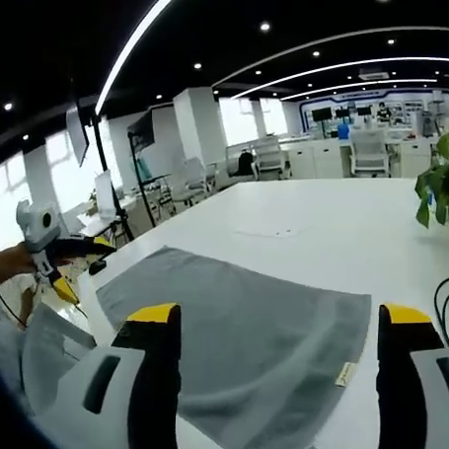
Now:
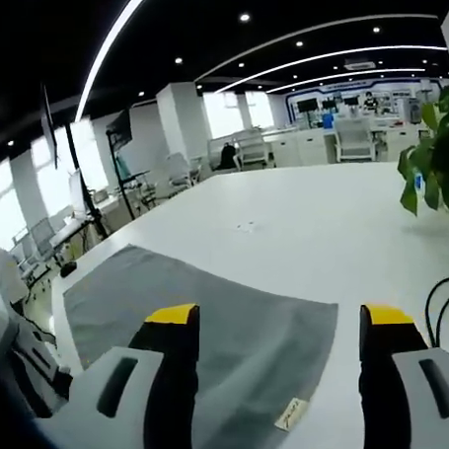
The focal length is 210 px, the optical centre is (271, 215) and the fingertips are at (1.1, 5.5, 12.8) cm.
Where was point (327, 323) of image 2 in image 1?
[362, 310]
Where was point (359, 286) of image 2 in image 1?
[383, 283]
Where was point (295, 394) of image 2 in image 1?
[347, 359]
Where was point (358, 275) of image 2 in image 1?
[382, 275]
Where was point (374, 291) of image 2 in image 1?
[394, 287]
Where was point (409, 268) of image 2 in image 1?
[420, 270]
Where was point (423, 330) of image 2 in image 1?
[432, 315]
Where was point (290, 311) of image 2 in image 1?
[333, 301]
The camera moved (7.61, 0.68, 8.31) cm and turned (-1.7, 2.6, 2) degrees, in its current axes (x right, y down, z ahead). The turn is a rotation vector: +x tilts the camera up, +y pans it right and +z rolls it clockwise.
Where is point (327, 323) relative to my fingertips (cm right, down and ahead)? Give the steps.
In image 1: (362, 310)
Lens distortion: too large to triangulate
Depth ~ 24.5 cm
Right of the camera ~ 7.4 cm
Down from the camera ~ 14.5 cm
From the fingertips = (right, down, depth) - fingertips = (7.4, 14.5, 24.5) - (1.1, 5.5, 12.8) = (6.3, 9.0, 11.7) cm
Is that point where the fingertips would close? no
